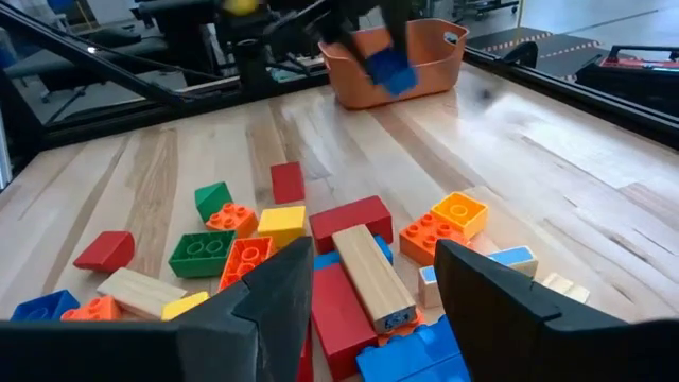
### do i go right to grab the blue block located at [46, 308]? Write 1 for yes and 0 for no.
0

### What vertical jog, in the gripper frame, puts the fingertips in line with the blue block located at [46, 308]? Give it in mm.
down: 107mm

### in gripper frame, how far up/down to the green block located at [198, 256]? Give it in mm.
down: 85mm

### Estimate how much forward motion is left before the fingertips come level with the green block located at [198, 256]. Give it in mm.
140mm

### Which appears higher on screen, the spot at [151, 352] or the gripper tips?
the gripper tips

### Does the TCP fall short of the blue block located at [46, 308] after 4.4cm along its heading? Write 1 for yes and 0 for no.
1

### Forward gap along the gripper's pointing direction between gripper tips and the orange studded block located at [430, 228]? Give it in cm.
13.9cm

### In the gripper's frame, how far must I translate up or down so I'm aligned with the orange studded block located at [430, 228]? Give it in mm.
down: 61mm

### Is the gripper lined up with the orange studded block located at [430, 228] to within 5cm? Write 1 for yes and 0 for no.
0

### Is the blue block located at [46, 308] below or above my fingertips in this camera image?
below

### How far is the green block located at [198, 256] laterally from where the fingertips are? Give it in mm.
left: 126mm

